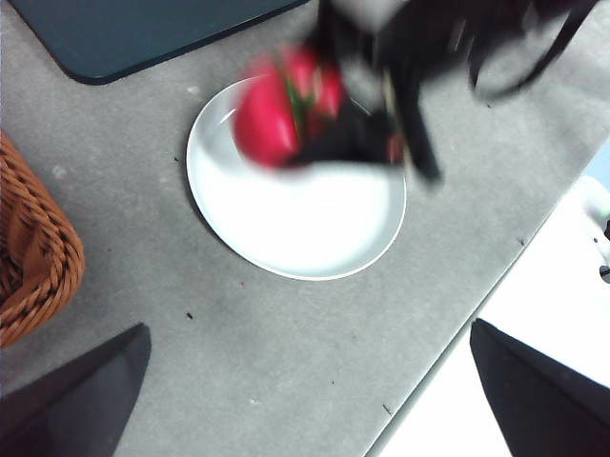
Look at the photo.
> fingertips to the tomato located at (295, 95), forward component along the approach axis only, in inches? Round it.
Something like 6 inches.
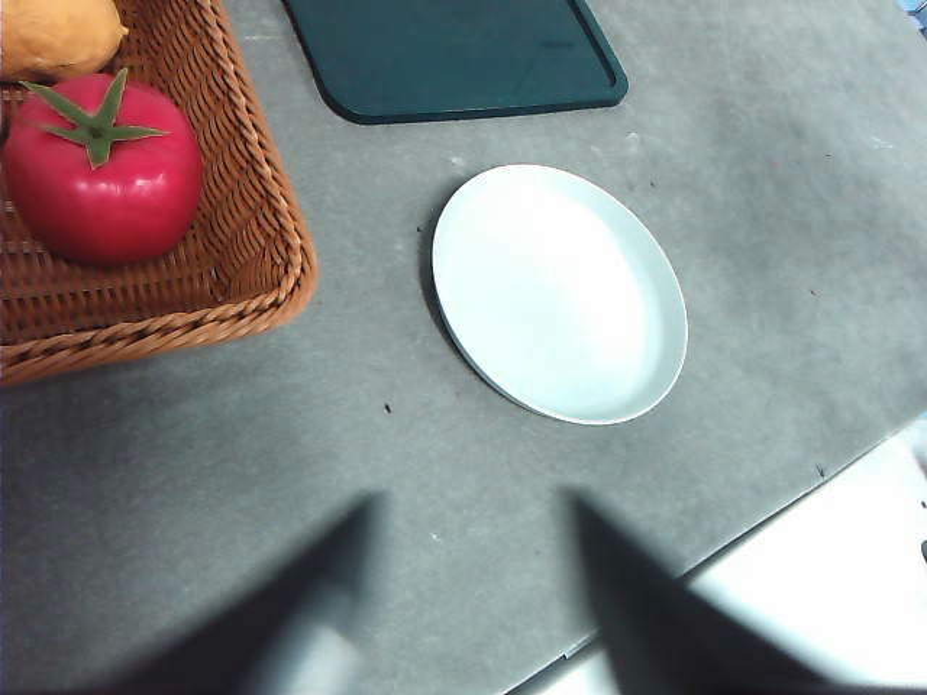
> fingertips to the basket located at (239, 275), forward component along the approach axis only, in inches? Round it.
Something like 8 inches.
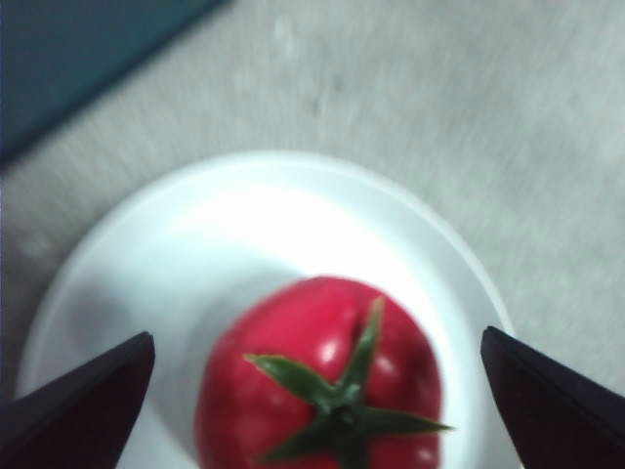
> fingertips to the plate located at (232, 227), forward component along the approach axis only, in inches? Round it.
Something like 3 inches.
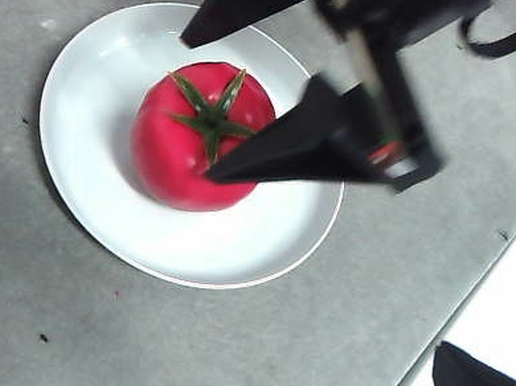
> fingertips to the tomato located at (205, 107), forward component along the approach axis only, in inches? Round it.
Something like 8 inches.
